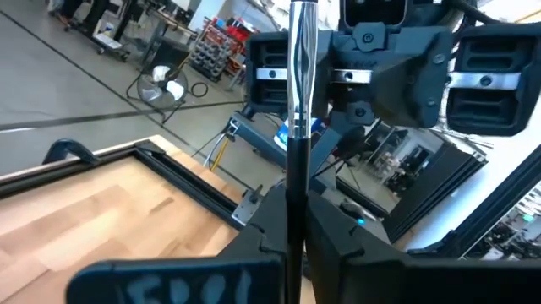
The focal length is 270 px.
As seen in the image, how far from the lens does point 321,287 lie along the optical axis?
7.5cm

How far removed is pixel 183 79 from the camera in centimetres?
312.0

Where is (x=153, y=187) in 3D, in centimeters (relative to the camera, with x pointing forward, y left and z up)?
(60.0, 26.3, -7.3)

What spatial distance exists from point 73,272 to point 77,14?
447.9 cm

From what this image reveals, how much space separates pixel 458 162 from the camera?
3530mm

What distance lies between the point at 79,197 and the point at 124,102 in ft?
9.123

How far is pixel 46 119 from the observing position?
6.370 feet

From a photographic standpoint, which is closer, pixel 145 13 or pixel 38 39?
pixel 38 39

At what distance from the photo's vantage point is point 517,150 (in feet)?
10.893

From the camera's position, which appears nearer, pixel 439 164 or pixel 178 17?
pixel 439 164

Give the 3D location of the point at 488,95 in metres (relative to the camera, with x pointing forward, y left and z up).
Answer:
(0.167, -0.133, 0.036)

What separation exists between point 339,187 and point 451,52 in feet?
3.735

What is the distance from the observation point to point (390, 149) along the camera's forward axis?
4465 millimetres

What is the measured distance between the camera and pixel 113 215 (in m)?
0.474

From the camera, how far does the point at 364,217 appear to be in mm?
1110

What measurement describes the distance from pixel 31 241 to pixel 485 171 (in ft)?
14.340

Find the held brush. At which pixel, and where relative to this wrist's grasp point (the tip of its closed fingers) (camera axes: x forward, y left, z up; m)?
(297, 127), offset (-0.018, 0.002, 0.028)

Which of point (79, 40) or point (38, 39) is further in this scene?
point (79, 40)
